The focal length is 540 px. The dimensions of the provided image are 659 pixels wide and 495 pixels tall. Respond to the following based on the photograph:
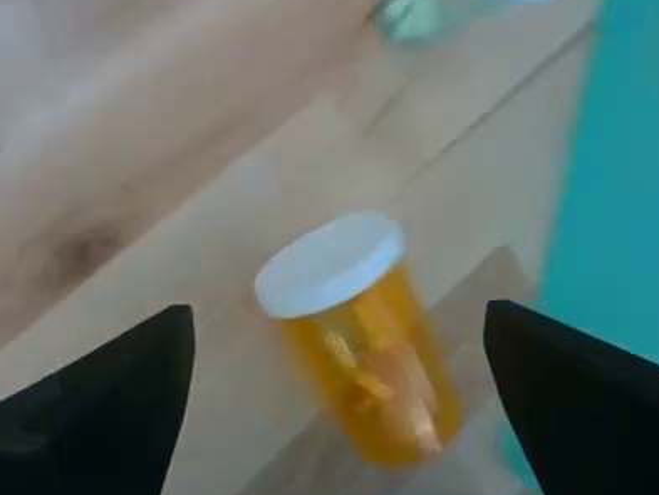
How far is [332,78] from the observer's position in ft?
0.596

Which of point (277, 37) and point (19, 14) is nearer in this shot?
point (19, 14)

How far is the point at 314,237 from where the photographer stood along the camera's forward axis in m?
0.181

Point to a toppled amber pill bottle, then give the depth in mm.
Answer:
[363, 339], 153 mm

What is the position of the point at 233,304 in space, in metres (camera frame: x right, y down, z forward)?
(-0.032, 0.019, 0.179)

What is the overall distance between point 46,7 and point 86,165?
4.6 cm

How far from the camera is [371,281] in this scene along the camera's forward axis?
14.9cm

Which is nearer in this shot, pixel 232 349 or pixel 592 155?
pixel 232 349

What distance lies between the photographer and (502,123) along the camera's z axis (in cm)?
21.0

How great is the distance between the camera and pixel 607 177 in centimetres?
23.2

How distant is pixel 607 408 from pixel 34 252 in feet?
0.485

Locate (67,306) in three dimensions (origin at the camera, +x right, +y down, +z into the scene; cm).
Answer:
(-7.9, 1.8, 15.9)

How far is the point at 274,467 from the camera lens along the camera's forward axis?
192 mm

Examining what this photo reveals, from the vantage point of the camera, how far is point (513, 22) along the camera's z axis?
0.677ft

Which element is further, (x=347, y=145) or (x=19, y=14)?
(x=347, y=145)

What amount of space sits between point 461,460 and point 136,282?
0.479ft

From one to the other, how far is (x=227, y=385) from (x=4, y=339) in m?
0.070

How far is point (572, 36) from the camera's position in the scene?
0.713 feet
